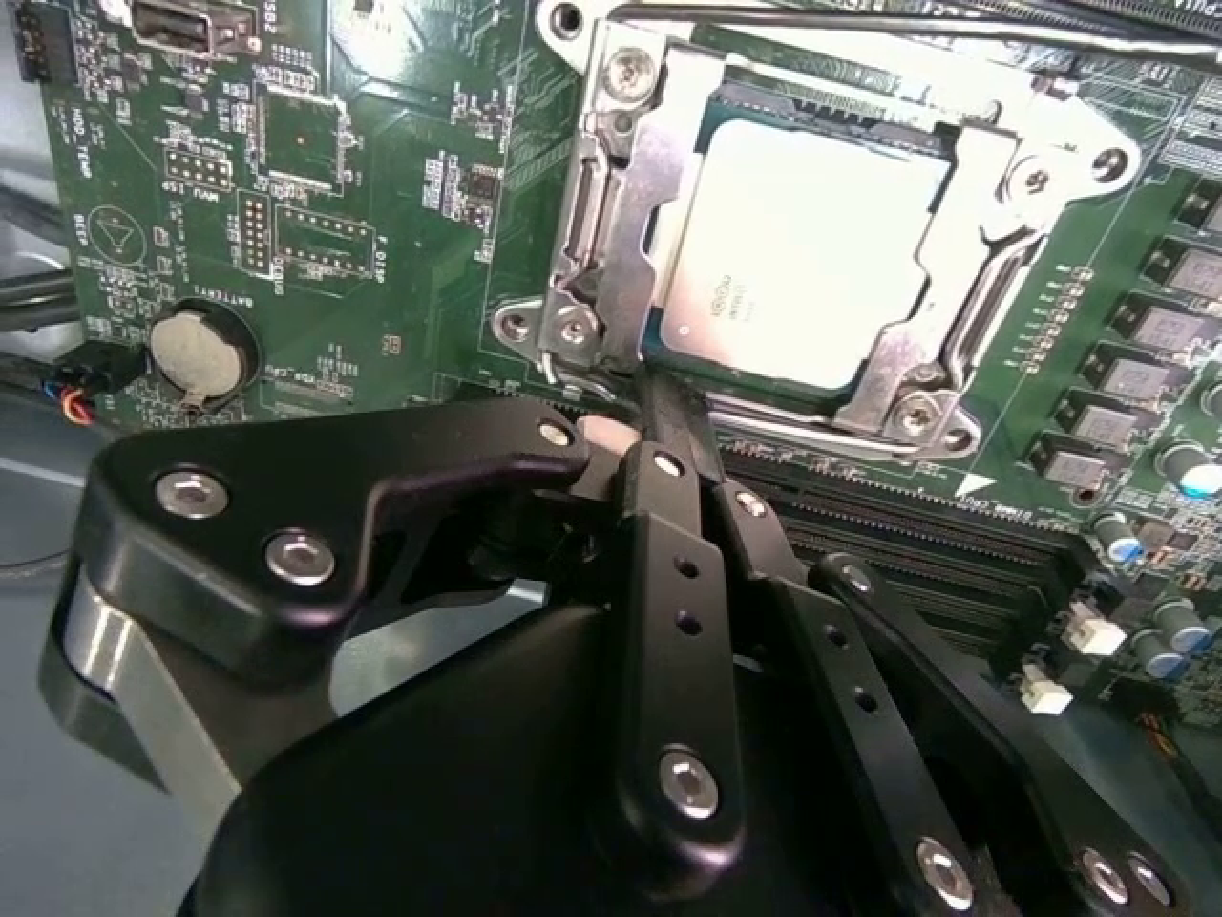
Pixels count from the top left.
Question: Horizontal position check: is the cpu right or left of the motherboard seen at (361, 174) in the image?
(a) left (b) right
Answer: b

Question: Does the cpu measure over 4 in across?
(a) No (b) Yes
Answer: a

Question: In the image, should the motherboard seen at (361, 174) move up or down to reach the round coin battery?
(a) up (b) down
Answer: b

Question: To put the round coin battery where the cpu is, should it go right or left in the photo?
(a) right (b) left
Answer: a

